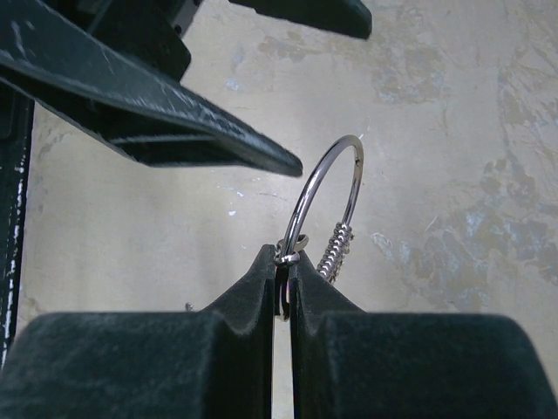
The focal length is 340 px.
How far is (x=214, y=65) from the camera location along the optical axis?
0.41 m

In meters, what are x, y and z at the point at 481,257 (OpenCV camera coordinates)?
(0.183, 0.041, 0.316)

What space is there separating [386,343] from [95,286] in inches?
14.77

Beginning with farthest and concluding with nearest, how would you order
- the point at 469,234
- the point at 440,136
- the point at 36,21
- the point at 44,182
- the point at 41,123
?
the point at 41,123, the point at 44,182, the point at 440,136, the point at 469,234, the point at 36,21

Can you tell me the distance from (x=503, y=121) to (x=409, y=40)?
14.0 cm

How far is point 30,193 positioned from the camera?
383mm

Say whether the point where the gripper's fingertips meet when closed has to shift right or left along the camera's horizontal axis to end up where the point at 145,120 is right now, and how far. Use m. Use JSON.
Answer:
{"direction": "left", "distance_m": 0.053}

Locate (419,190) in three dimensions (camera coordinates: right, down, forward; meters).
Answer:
(0.135, -0.023, 0.341)

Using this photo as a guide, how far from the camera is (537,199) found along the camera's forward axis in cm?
32.7

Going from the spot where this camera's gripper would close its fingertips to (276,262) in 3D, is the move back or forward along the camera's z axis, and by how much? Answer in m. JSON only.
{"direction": "back", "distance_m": 0.029}

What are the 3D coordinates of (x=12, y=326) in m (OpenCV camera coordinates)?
(-0.271, 0.112, 0.337)

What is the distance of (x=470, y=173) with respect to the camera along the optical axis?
13.42 inches

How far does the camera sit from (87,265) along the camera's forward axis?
0.35m

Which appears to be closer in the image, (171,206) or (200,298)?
(200,298)

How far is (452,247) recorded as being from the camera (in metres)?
0.32

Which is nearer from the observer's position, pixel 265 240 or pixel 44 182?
pixel 265 240

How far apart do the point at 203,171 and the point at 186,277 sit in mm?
113

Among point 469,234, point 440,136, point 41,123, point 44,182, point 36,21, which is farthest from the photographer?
point 41,123

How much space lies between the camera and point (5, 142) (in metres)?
0.40

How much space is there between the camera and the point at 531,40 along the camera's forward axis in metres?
0.38

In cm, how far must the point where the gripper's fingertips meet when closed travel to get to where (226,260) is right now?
19.9

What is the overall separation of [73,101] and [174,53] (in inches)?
2.28

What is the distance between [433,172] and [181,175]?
26.4 cm

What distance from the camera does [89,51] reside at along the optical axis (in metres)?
0.10

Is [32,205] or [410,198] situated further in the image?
[32,205]

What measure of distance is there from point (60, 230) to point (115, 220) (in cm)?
6.3

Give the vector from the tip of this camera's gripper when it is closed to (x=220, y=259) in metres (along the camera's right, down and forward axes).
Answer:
(-0.063, 0.029, 0.190)
